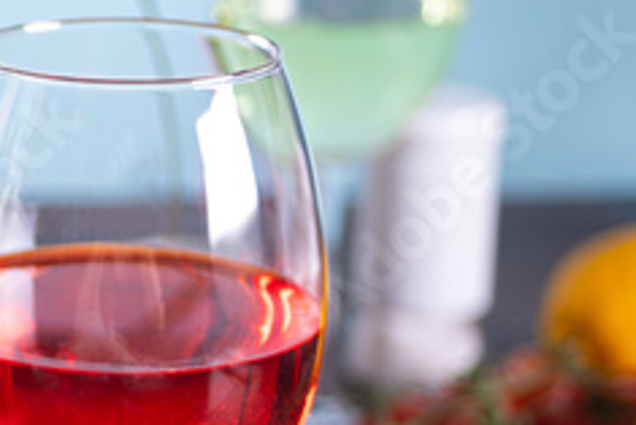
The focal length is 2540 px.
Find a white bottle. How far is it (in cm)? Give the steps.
Pixel: (426, 244)
Edges: (393, 385), (464, 87)
Size in the image = √((464 − 393)² + (385 − 87)²) = 306 px
Real size ≈ 10.7 cm
Depth = focal length × real size ÷ size in the image = 2540 × 10.7 ÷ 306 = 88.8 cm
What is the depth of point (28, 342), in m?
0.527
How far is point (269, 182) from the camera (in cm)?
52.9
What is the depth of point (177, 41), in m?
0.543
